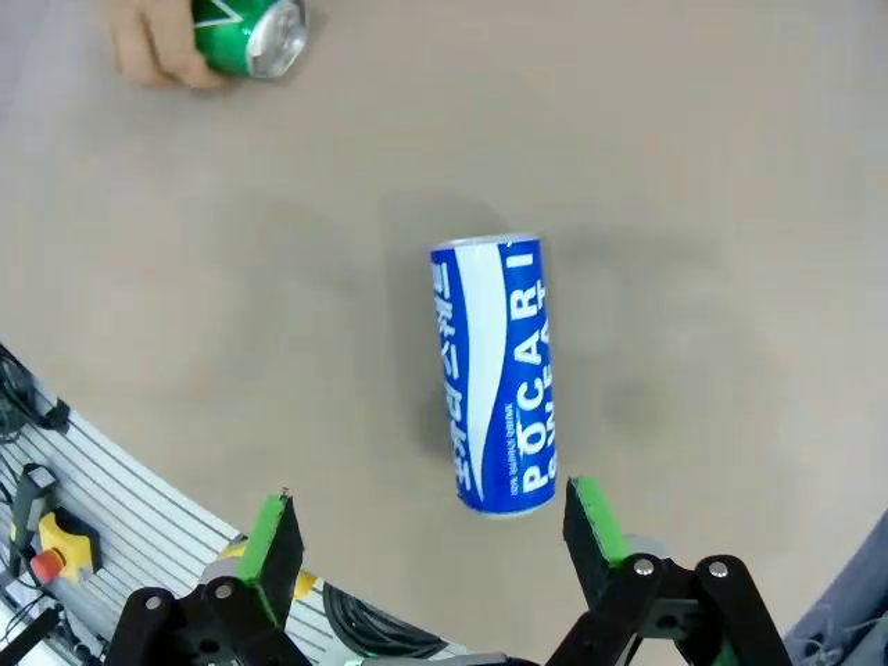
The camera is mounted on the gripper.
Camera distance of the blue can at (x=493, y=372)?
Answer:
Its depth is about 21.7cm.
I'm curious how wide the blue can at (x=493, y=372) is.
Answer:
Something like 5.0cm.
